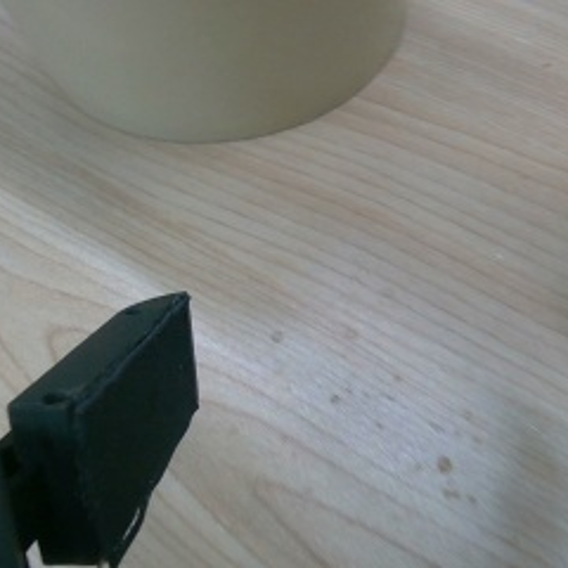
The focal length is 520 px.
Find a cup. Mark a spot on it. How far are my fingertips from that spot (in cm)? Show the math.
Where the fingertips would meet: pixel (401, 323), depth: about 11.2 cm
Cup: pixel (185, 69), depth: about 14.3 cm
Forward = object depth - fingertip depth = 14.3 - 11.2 = 3.1 cm
Right of the fingertips: about -5.8 cm
Down from the fingertips: about -6.8 cm
Straight-line distance = sqrt(forward^2 + right^2 + down^2) = sqrt(3.1^2 + (-5.8)^2 + (-6.8)^2) = 9.5 cm
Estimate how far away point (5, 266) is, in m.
0.142
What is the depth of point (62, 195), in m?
0.154
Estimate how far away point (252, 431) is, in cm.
12.2
